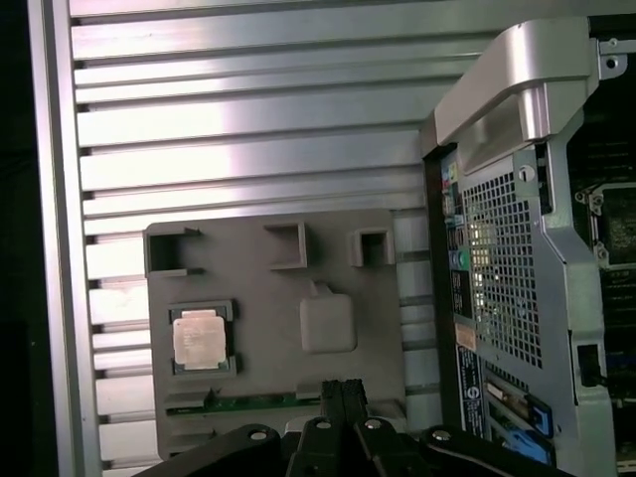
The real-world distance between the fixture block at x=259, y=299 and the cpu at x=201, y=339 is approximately 6 cm.
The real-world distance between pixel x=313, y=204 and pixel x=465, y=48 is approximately 20 cm.
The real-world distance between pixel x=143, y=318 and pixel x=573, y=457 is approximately 32 cm.
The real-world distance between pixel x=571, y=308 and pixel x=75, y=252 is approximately 38 cm.
